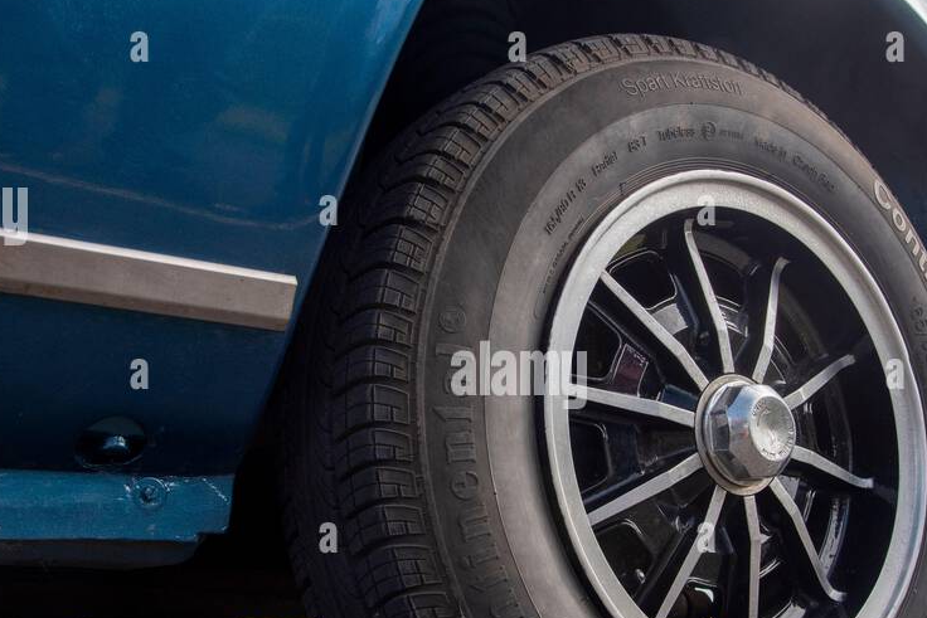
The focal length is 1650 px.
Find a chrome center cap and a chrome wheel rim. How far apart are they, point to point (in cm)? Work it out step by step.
Chrome center cap: pixel (746, 433), depth ≈ 110.6 cm
Chrome wheel rim: pixel (757, 427), depth ≈ 110.8 cm
Gap across the image ≈ 0.9 cm
Depth gap = 110.8 - 110.6 = 0.2 cm
Distance = √(gap across the image² + depth gap²) = √(0.9² + 0.2²) = 0.9 cm
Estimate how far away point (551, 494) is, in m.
1.021
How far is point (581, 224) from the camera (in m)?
1.070
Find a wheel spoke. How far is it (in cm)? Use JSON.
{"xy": [753, 577], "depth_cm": 113.4}
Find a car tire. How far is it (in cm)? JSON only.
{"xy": [511, 473], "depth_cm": 100.8}
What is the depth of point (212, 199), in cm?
97.7
